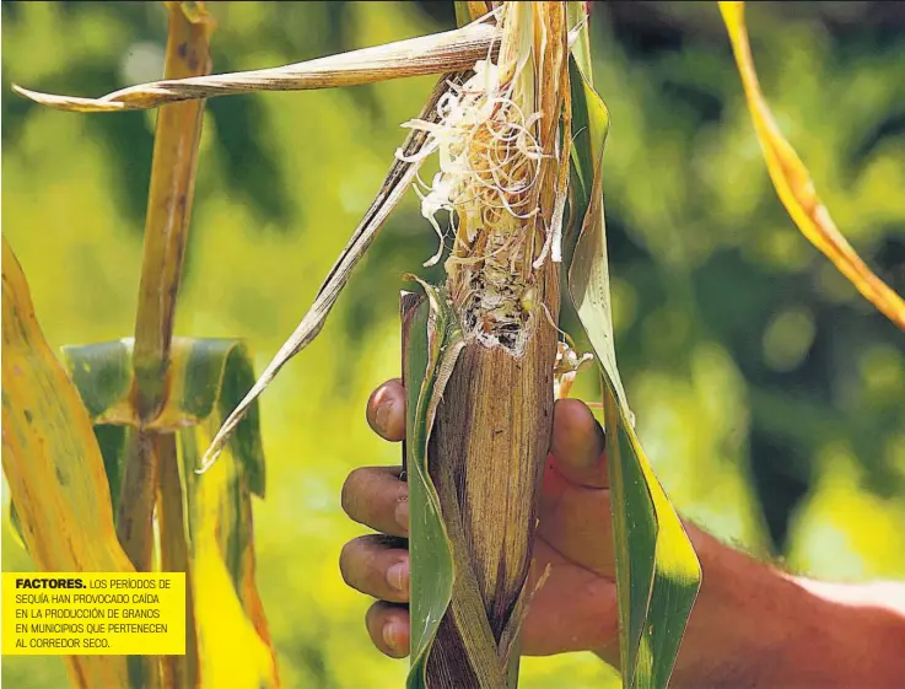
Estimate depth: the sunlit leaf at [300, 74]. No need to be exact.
39cm
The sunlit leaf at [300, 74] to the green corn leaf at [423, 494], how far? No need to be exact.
13cm
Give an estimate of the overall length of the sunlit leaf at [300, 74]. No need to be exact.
14cm
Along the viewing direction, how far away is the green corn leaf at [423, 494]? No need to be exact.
39cm
